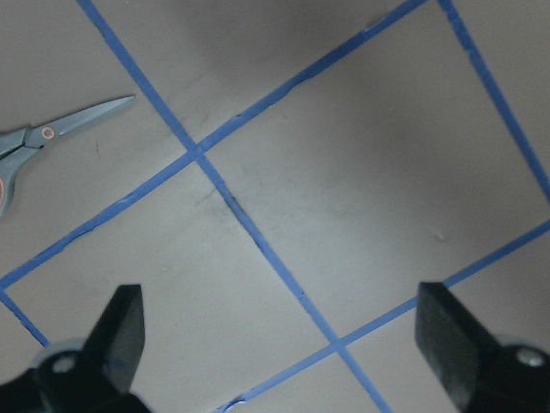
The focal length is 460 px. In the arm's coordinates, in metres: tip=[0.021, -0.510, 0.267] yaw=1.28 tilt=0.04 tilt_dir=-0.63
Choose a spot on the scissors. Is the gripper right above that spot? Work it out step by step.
Scissors: pixel (0, 153)
Where the gripper would land: (269, 154)
Error right in the picture: about -0.237 m
Error up in the picture: about 0.005 m
Picture right, in the arm's axes = (cos(yaw), sin(yaw)) = (cos(1.28), sin(1.28)) = (0.287, 0.958)
Picture up, in the arm's axes = (-sin(yaw), cos(yaw)) = (-0.958, 0.287)
Move = error right * picture right + error up * picture up = -0.237 * (0.287, 0.958) + 0.005 * (-0.958, 0.287) = (-0.073, -0.226) m
Target = tip + move = (0.021, -0.510) + (-0.073, -0.226) = (-0.052, -0.736) m
Length of the move = sqrt((-0.073)^2 + (-0.226)^2) = 0.237 m
Lined up (within 0.02 m)? 0.237 >= 0.02, so no
